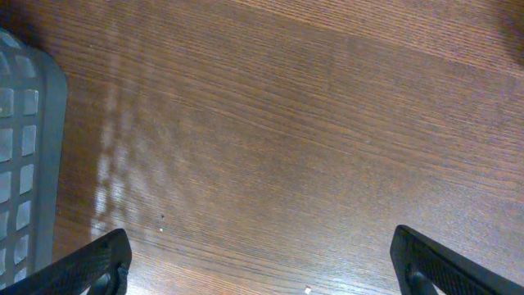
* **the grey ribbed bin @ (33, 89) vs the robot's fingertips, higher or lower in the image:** higher
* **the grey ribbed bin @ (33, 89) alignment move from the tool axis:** left by 19.6 centimeters; up by 1.8 centimeters
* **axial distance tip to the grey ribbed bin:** 15.3 centimeters
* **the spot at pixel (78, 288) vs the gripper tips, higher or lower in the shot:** lower
